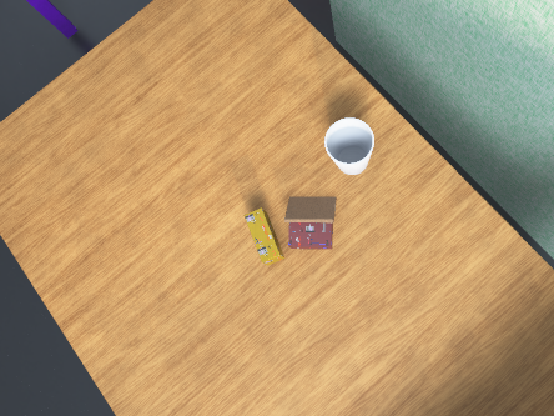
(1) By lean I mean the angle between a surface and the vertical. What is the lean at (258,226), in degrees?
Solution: 90
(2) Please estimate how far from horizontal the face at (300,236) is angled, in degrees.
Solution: 0
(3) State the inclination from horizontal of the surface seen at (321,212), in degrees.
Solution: 42
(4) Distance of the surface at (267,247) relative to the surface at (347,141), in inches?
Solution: 9.8
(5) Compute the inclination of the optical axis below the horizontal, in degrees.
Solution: 74
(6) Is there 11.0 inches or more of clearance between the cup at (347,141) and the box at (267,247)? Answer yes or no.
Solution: no
